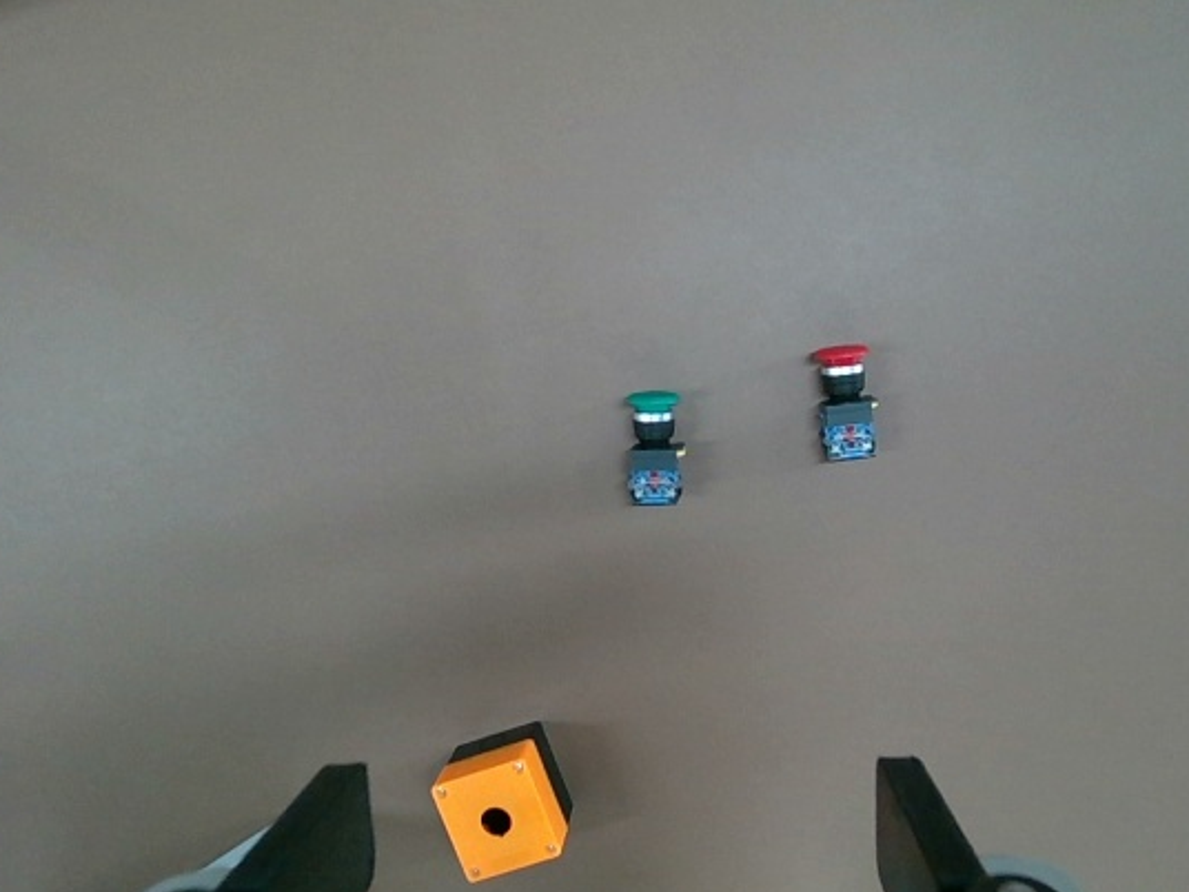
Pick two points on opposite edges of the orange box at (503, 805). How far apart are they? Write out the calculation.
Actual size ≈ 9.6 cm
Endpoints: (482, 740), (524, 867)
Size in pixels = sqrt((524 - 482)^2 + (867 - 740)^2) = 134 px
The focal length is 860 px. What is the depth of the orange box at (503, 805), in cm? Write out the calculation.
Depth = focal length * actual size / size in pixels = 860 * 9.6 / 134 = 61.6 cm
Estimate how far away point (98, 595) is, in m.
0.659
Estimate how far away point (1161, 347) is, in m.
0.607
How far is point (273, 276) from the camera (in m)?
0.619
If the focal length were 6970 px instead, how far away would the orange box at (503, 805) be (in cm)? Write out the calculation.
Depth = focal length * actual size / size in pixels = 6970 * 9.6 / 134 = 499.3 cm
